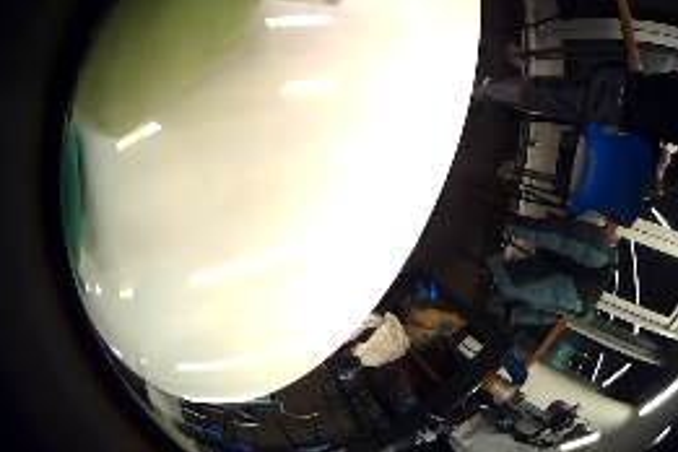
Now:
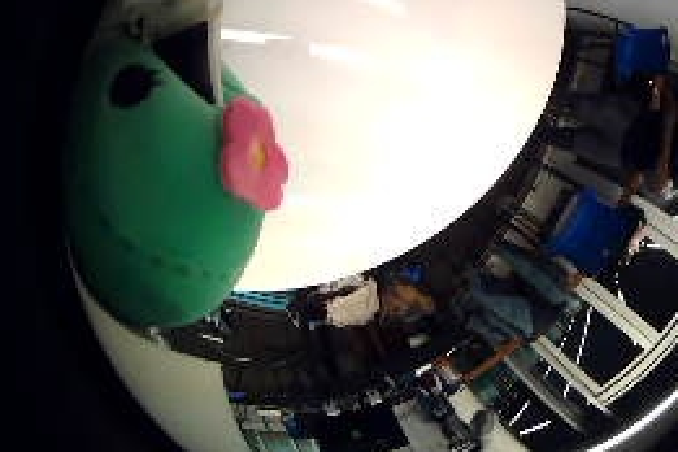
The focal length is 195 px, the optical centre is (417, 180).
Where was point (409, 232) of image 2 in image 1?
[309, 339]
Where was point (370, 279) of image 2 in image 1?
[386, 313]
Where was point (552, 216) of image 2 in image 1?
[560, 165]
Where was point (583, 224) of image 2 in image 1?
[600, 167]
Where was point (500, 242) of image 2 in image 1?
[516, 219]
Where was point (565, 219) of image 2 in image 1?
[578, 168]
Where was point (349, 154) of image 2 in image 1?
out of view
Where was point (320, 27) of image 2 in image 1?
out of view
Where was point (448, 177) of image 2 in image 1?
[305, 250]
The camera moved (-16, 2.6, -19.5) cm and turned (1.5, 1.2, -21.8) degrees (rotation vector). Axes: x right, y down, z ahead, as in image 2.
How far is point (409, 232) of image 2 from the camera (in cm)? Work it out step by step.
Same point in image 1: (309, 339)
Lens distortion: too large to triangulate
Depth ≈ 34.1 cm
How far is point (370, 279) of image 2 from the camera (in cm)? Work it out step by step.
Same point in image 1: (386, 313)
Lens distortion: too large to triangulate
Depth ≈ 108.9 cm
